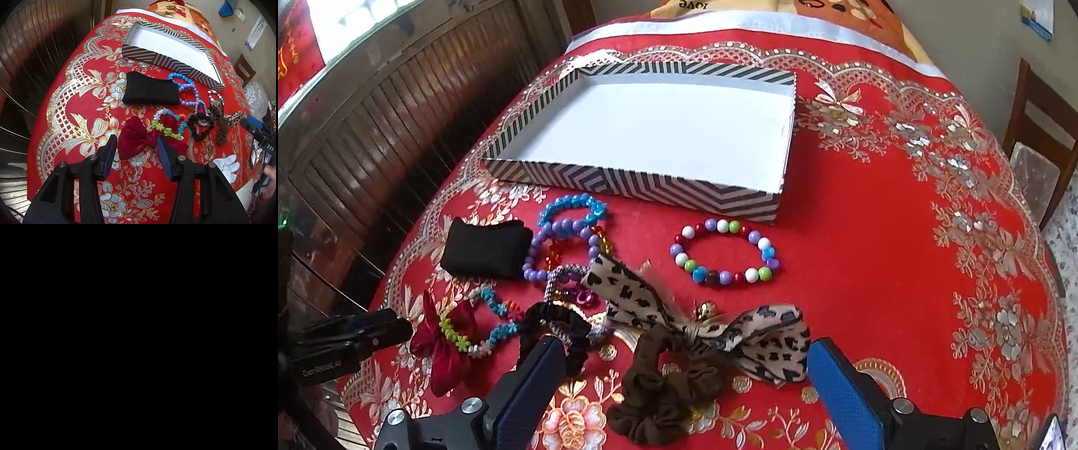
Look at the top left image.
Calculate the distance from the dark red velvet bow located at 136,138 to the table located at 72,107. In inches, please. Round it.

Best guess: 5 in.

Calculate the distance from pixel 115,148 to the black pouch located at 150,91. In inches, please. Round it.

Best guess: 4 in.

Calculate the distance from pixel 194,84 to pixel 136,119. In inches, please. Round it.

Best guess: 8 in.

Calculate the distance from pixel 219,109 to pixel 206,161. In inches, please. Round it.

Best guess: 5 in.

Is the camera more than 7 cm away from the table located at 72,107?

Yes

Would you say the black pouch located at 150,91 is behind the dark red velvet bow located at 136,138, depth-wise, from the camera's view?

Yes

